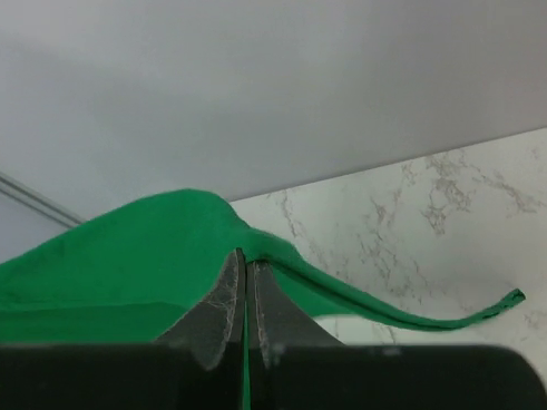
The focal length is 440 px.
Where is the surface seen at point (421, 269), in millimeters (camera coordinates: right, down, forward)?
(199, 87, 597)

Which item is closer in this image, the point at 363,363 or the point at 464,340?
the point at 363,363

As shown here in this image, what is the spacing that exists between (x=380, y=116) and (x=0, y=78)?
55.2 centimetres

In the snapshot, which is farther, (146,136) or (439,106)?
(146,136)

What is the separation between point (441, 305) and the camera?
560 millimetres

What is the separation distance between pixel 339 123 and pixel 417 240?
200 millimetres

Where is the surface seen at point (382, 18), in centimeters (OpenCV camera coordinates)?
(12.0, -20.6, 48.4)

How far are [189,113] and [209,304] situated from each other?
57.9 cm

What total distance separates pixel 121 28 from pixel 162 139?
21.6 centimetres

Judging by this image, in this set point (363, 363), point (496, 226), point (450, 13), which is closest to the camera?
point (363, 363)

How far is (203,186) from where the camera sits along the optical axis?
2.697 ft

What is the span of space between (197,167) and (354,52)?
0.356 meters

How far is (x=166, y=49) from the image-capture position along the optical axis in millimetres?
545

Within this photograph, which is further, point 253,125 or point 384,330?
point 253,125

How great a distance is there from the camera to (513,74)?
0.536 metres

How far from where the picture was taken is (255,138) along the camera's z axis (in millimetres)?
685

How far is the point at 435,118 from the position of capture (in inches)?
24.13

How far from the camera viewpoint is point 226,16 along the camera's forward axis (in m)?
0.496

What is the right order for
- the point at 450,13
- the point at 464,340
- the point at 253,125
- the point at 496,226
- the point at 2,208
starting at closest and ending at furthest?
the point at 450,13 < the point at 464,340 < the point at 496,226 < the point at 253,125 < the point at 2,208

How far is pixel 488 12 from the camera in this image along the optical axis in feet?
1.536

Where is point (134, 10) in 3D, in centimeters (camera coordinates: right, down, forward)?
(-16.3, -22.7, 49.7)

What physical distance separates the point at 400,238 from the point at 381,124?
0.548 feet

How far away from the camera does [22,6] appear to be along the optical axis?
0.502 m
